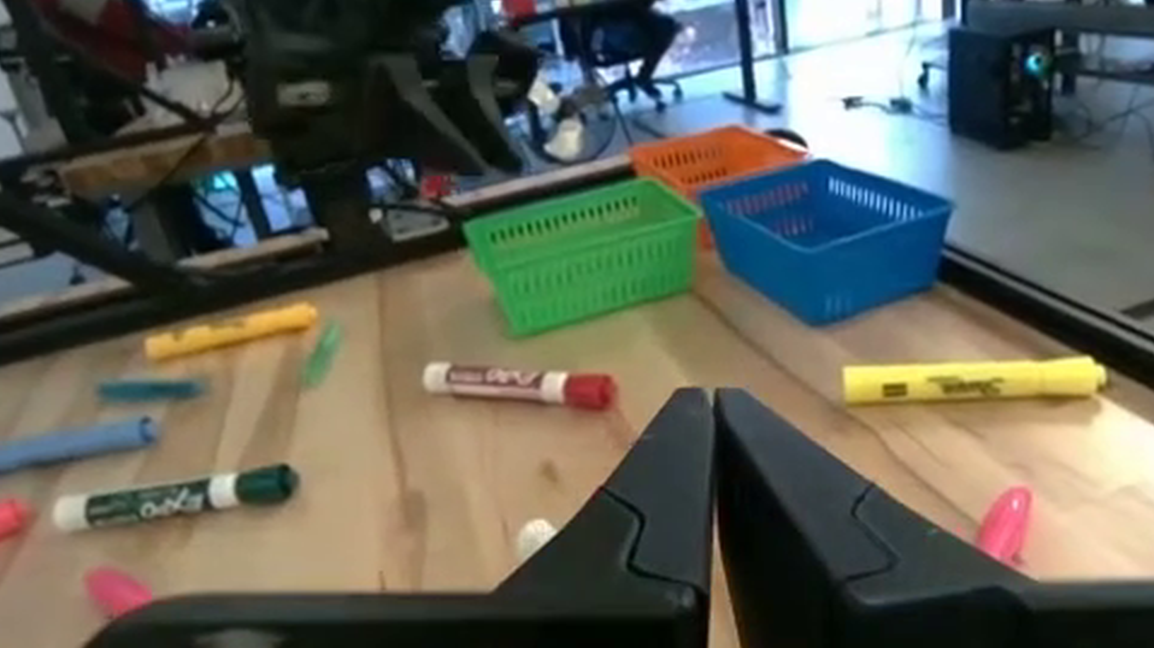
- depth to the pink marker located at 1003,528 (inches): 11.7
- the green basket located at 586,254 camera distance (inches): 20.0
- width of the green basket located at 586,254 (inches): 5.5
